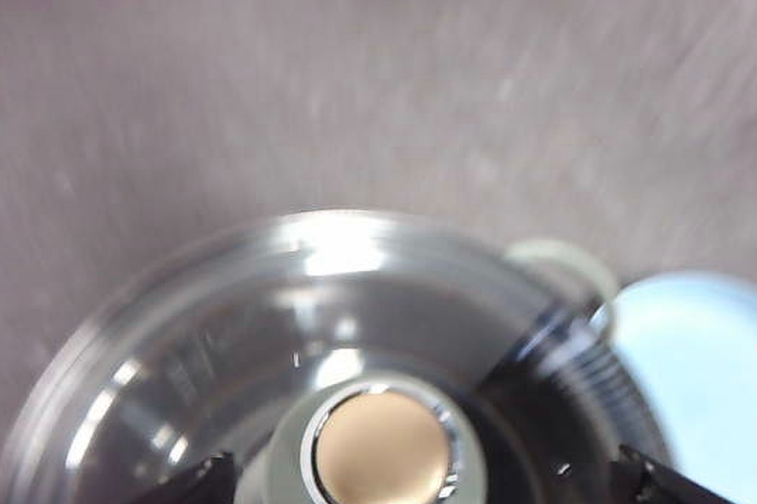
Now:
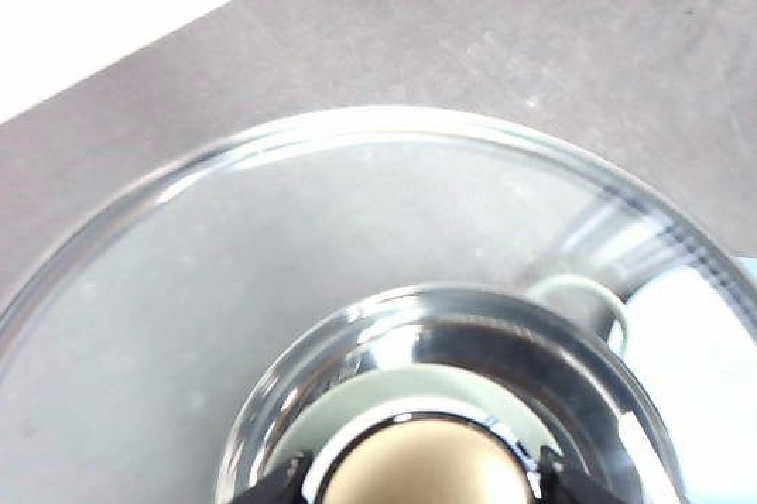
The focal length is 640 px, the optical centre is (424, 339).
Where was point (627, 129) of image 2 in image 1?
[607, 130]
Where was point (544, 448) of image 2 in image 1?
moved
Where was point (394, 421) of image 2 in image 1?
moved
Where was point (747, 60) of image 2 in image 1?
[734, 84]
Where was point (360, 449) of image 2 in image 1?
moved
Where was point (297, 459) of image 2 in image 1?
on the gripper
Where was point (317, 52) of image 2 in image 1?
out of view
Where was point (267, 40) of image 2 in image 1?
out of view
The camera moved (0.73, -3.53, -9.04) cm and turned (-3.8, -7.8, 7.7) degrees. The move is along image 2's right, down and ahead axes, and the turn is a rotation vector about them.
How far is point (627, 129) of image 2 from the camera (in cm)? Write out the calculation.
Match in image 1: (607, 130)
Lens distortion: small
Without the rotation = (607, 130) rotated by (3.8, 7.8, -7.7) degrees = (676, 40)
Disparity in y = 40 - 129 = -89 px
Pixels from centre = 40 - 339 = -299 px
Depth = (focal length * move down - pixels from centre * move ahead) / disparity = (640 * (-3.53) - (-299) * (-9.04)) / (-89) = (-2259.2 - 2702.96) / (-89) = -4962.16 / (-89) = 55.8 cm
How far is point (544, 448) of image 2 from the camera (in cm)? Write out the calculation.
Match in image 1: it moved, so can't triangulate
Depth: about 12.5 cm
